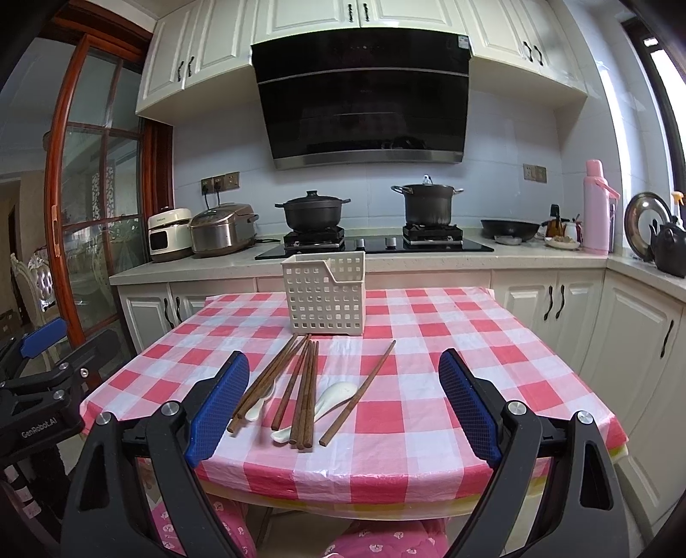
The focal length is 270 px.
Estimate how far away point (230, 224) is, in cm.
100.1
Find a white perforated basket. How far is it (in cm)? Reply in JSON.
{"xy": [325, 285], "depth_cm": 47.1}
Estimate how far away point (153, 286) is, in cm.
84.8
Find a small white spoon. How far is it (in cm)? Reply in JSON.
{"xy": [253, 413], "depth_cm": 28.8}
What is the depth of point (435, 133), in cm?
99.5
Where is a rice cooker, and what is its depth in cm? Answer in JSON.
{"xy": [167, 227], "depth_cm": 99.8}
